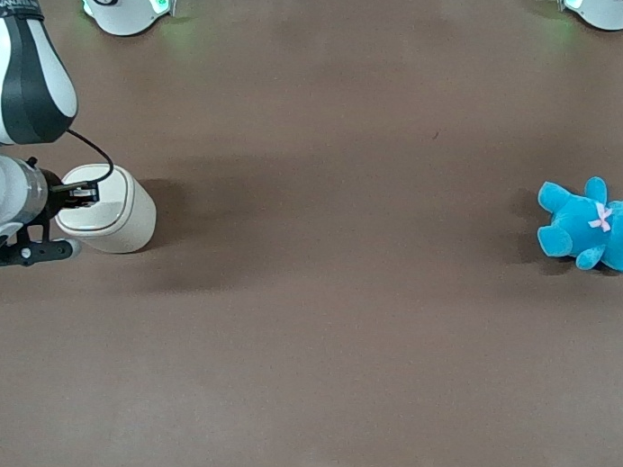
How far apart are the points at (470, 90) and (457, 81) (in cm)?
3.6
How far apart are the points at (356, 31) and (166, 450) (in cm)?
89.3
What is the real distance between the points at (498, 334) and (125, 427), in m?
0.662
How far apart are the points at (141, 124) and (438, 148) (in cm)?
60.8
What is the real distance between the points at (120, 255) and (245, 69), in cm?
45.9
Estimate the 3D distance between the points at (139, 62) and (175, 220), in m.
0.382
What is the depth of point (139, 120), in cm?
121.9
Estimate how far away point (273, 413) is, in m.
1.013
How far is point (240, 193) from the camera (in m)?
1.162
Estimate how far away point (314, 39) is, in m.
1.274
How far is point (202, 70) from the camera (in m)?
1.259
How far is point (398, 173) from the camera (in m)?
1.164
